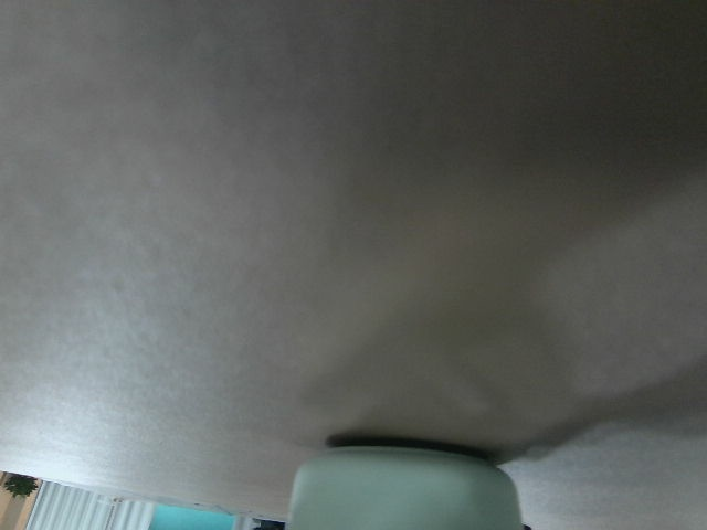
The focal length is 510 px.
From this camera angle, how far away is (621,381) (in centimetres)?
6.7

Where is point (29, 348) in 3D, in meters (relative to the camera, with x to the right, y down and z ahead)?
(-0.057, 0.014, 0.090)

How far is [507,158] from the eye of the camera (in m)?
0.035

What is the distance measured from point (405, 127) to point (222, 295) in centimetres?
3.5

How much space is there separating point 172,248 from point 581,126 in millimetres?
38

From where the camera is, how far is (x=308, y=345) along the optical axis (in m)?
0.071

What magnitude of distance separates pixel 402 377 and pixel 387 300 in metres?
0.026

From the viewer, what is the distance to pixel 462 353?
0.066m

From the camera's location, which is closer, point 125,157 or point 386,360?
point 125,157

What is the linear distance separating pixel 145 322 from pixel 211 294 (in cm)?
1.7

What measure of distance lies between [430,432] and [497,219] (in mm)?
76

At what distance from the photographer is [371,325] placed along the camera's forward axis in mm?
62

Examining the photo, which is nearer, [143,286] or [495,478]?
[143,286]

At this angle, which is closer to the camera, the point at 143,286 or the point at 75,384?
the point at 143,286

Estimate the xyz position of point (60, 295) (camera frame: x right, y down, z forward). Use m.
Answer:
(-0.038, 0.004, 0.066)

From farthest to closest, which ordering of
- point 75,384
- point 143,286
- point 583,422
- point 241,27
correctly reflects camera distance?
point 75,384
point 583,422
point 143,286
point 241,27

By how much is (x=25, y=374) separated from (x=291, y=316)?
0.080 metres

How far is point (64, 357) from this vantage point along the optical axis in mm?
93

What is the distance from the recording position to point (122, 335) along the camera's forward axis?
7.7cm

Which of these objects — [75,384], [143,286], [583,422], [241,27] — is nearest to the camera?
[241,27]

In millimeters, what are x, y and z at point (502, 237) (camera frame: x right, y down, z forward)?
(12, -2, 42)

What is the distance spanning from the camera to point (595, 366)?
0.064 meters

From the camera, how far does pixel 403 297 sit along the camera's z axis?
0.177ft
